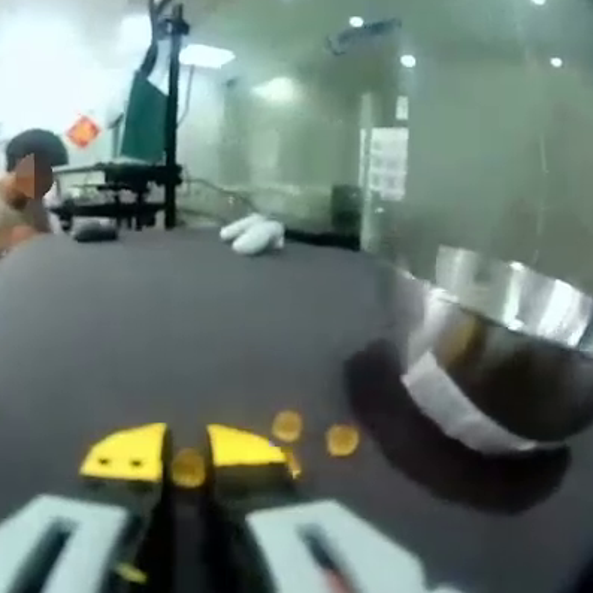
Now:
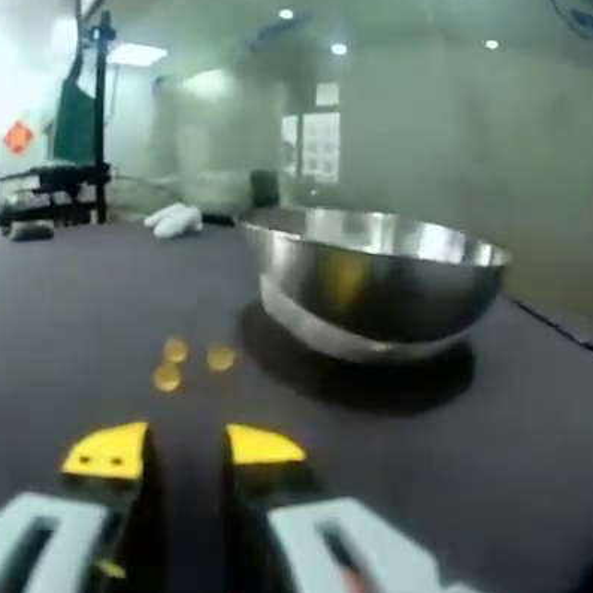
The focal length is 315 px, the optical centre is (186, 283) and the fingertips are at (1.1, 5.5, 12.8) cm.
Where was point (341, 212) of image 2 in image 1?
[477, 258]
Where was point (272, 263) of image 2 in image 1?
[424, 322]
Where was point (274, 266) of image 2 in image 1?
[426, 326]
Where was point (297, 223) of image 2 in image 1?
[431, 267]
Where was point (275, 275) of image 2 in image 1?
[428, 337]
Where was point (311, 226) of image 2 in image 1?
[447, 274]
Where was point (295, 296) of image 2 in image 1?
[446, 364]
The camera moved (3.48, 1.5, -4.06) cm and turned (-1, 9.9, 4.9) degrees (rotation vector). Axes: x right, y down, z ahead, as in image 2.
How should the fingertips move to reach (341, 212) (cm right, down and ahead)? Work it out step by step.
Match in image 1: (477, 258)
Lens distortion: too large to triangulate
Depth ≈ 27.0 cm
Right of the camera ≈ 14.8 cm
Down from the camera ≈ -6.7 cm
From the fingertips = (right, down, depth) − fingertips = (14.8, -6.7, 27.0) − (1.1, 5.5, 12.8) = (13.7, -12.2, 14.2) cm
Would the fingertips close on that exact spot? no
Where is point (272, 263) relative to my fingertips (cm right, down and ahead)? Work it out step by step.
Match in image 1: (424, 322)
Lens distortion: too large to triangulate
Depth ≈ 15.9 cm
Right of the camera ≈ 4.5 cm
Down from the camera ≈ -1.0 cm
From the fingertips = (right, down, depth) − fingertips = (4.5, -1.0, 15.9) − (1.1, 5.5, 12.8) = (3.4, -6.5, 3.1) cm
Would the fingertips close on that exact spot? no
